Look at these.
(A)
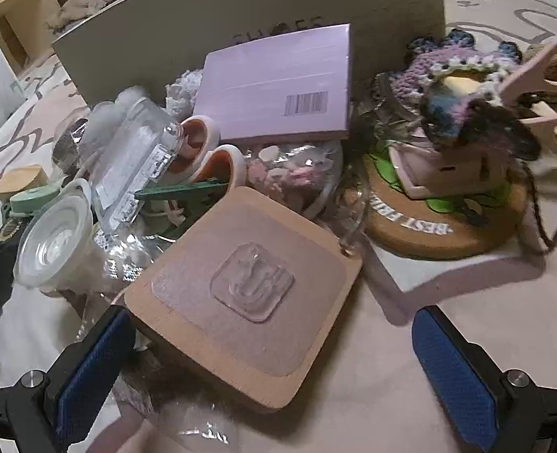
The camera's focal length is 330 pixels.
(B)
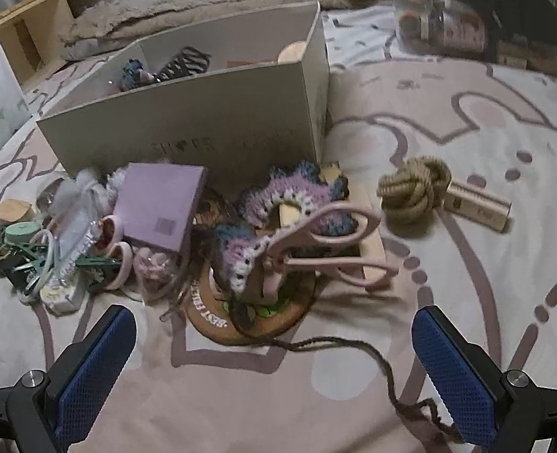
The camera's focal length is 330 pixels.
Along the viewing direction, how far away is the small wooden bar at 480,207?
0.222 m
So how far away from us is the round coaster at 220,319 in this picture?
0.214 m
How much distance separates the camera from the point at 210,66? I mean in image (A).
0.185 m
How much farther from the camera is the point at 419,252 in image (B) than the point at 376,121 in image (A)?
0.063 m
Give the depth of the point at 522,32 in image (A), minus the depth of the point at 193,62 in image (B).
-0.172 m
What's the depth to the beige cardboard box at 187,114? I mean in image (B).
0.260 m
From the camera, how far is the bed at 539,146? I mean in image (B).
0.271 m
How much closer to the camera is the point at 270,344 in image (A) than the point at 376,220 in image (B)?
0.063 m
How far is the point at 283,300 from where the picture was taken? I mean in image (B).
0.216 m
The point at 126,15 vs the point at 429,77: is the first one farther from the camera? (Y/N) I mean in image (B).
Y
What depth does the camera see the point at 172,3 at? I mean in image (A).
0.180 m
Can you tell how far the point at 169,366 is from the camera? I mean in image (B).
0.198 m
